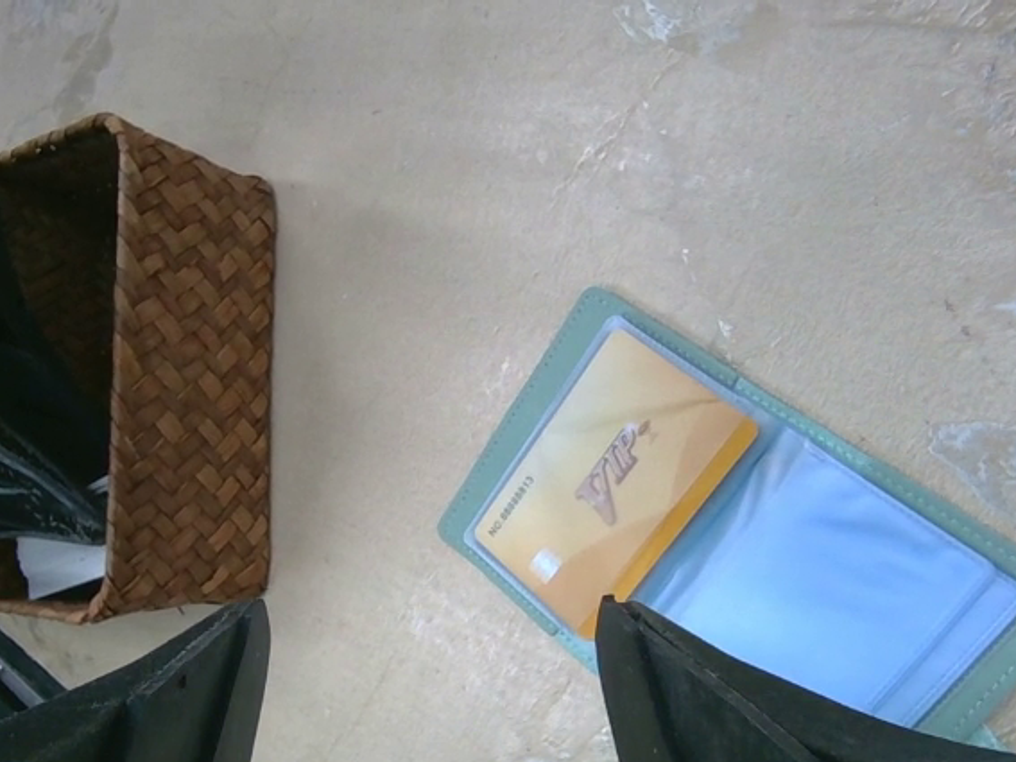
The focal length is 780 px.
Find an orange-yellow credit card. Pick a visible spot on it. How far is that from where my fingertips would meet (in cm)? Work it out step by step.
Where the fingertips would meet: pixel (431, 631), depth ≈ 14.6 cm
Orange-yellow credit card: pixel (638, 447), depth ≈ 24.2 cm
Ahead = object depth − fingertip depth = 24.2 − 14.6 = 9.6 cm
Right of the fingertips ≈ 6.3 cm
Down from the fingertips ≈ -3.3 cm
Distance = √(ahead² + right² + down²) = √(9.6² + 6.3² + (-3.3)²) = 11.9 cm
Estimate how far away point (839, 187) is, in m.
0.225
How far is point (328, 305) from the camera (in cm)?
32.8
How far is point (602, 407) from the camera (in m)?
0.248
